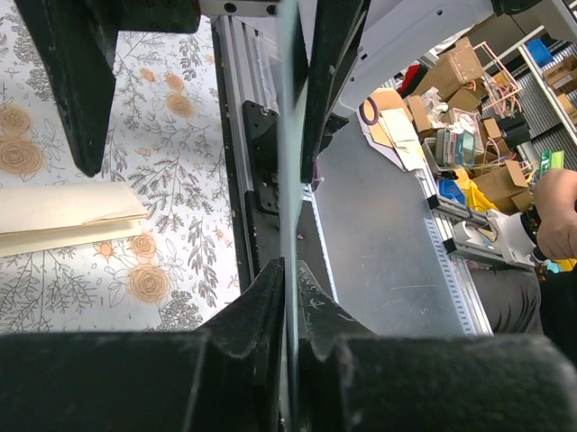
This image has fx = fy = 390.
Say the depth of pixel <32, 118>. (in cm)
Approximately 39.1 cm.
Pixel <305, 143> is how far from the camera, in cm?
14.9 cm from the camera.
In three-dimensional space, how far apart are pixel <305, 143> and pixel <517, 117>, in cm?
I get 386.1 cm.
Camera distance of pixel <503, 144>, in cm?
Roughly 331.1 cm from the viewpoint.
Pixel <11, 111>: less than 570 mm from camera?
Yes
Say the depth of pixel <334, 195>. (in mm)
I'd say 663 mm.
